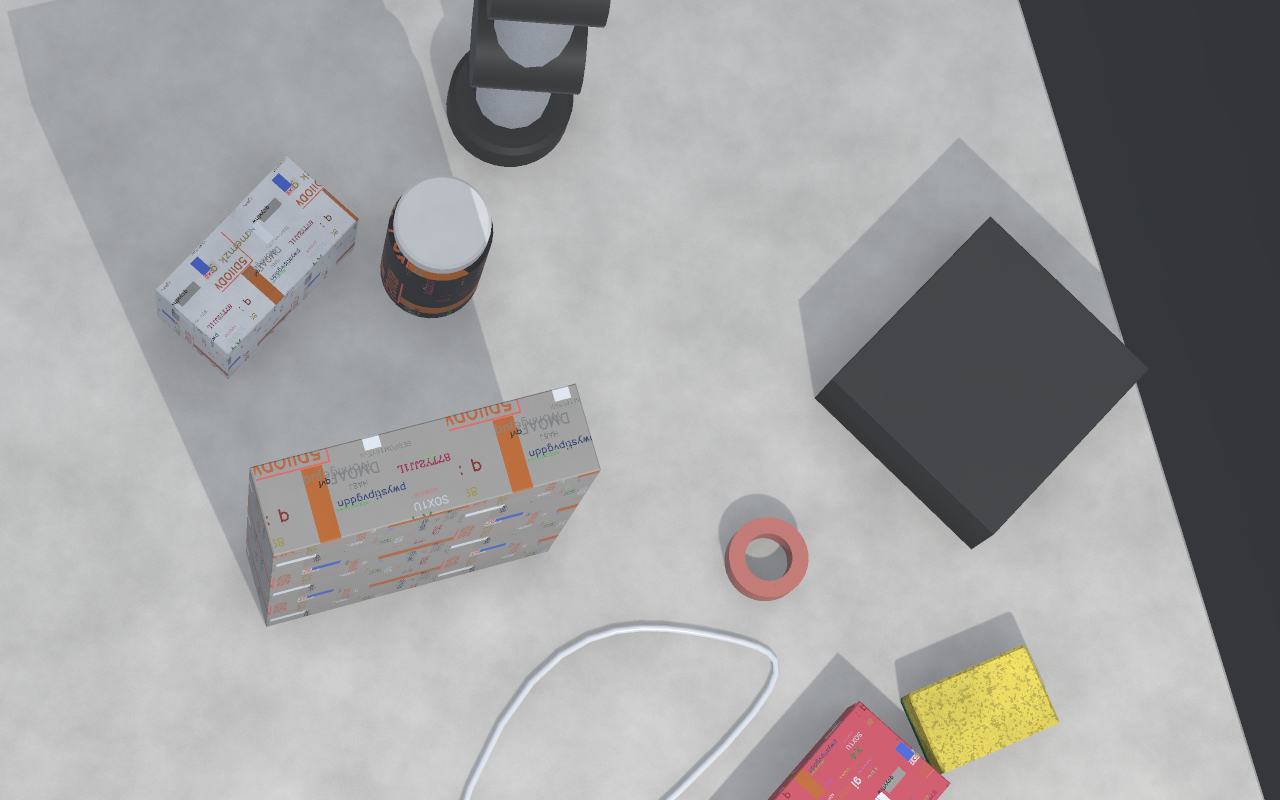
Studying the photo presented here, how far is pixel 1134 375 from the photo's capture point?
1.994 metres

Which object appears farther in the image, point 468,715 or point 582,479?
point 468,715

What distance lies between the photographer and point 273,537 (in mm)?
1663

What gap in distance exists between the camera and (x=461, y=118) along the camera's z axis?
6.551 feet

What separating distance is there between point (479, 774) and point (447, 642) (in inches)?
3.52

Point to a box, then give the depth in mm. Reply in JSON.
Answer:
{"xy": [256, 266], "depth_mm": 1916}

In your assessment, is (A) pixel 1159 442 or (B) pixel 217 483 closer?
(B) pixel 217 483

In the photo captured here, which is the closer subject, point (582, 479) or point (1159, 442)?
point (582, 479)

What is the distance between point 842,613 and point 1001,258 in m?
0.262

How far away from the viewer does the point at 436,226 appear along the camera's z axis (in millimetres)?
1882

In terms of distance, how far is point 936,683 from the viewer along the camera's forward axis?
6.446 feet

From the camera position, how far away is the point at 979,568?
2015 millimetres

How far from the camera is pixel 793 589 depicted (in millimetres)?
1995

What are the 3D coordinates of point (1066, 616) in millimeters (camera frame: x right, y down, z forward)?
(289, 147, 2016)

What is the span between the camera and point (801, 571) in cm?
197.8

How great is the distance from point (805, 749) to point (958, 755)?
101mm

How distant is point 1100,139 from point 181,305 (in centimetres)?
82.6

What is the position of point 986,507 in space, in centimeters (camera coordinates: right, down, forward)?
(22.9, 7.1, 196.0)
